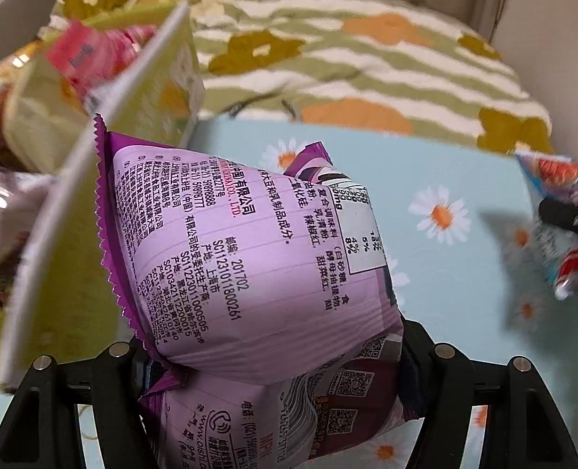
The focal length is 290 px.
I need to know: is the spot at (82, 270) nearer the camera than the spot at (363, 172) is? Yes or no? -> yes
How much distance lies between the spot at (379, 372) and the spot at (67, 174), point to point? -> roughly 145 millimetres
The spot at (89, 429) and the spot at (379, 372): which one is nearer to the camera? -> the spot at (379, 372)
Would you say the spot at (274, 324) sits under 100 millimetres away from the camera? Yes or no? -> yes
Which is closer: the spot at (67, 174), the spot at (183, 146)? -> the spot at (67, 174)
